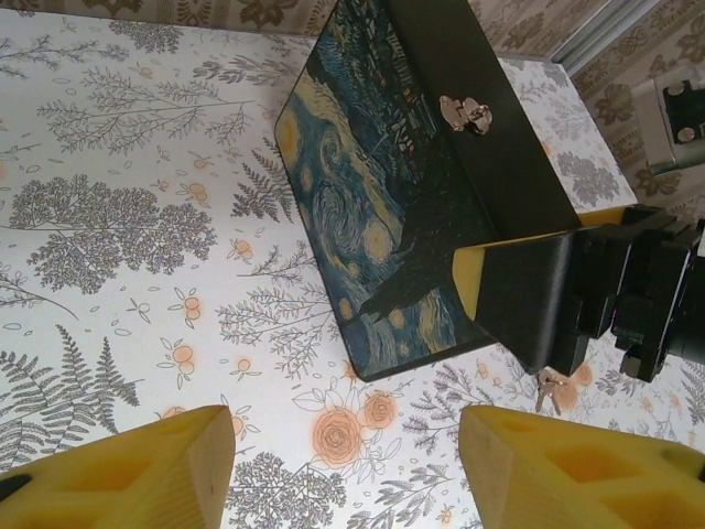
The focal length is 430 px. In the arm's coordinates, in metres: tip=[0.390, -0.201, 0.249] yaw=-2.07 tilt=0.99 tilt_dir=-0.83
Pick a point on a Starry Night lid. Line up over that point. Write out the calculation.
Starry Night lid: pixel (414, 159)
Spot straight below the gripper: (207, 460)
Gap right in the image ≈ 0.075 m
Gap up in the image ≈ 0.159 m
Image right, in the arm's axes = (cos(yaw), sin(yaw)) = (cos(-2.07), sin(-2.07)) = (-0.479, -0.878)
Image up, in the arm's axes = (-sin(yaw), cos(yaw)) = (0.878, -0.479)
Move = gap right * image right + gap up * image up = 0.075 * (-0.479, -0.878) + 0.159 * (0.878, -0.479) = (0.104, -0.142) m
New position = tip + move = (0.390, -0.201) + (0.104, -0.142) = (0.494, -0.343) m
Distance to move = sqrt(0.104^2 + (-0.142)^2) = 0.176 m
Lined up to begin with (within 0.02 m)? 0.176 >= 0.02, so no
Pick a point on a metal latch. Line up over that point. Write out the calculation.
Metal latch: pixel (464, 115)
Spot straight below the gripper: (207, 460)
Gap right in the image ≈ 0.088 m
Gap up in the image ≈ 0.170 m
Image right, in the arm's axes = (cos(yaw), sin(yaw)) = (cos(-2.07), sin(-2.07)) = (-0.479, -0.878)
Image up, in the arm's axes = (-sin(yaw), cos(yaw)) = (0.878, -0.479)
Move = gap right * image right + gap up * image up = 0.088 * (-0.479, -0.878) + 0.170 * (0.878, -0.479) = (0.107, -0.159) m
New position = tip + move = (0.390, -0.201) + (0.107, -0.159) = (0.497, -0.360) m
Distance to move = sqrt(0.107^2 + (-0.159)^2) = 0.192 m
Lined up to begin with (within 0.02 m)? 0.192 >= 0.02, so no
